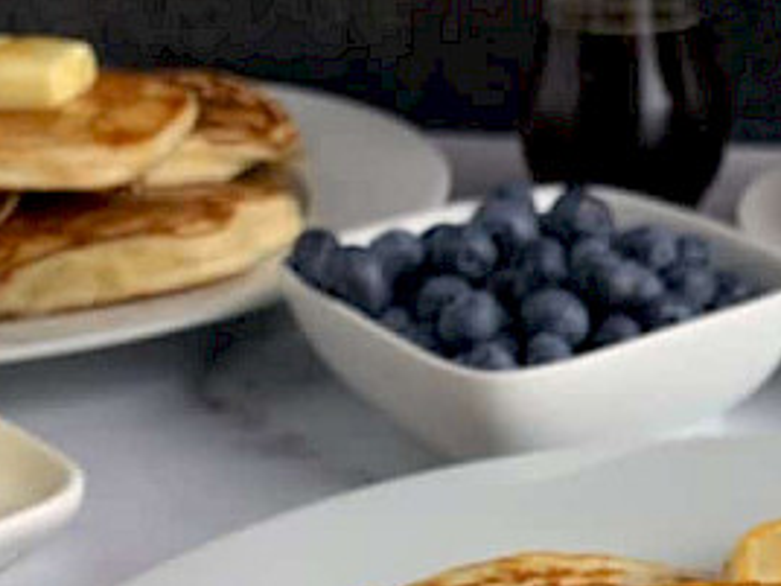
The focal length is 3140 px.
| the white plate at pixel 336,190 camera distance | 0.697 metres |
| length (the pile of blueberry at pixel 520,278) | 0.088 metres |
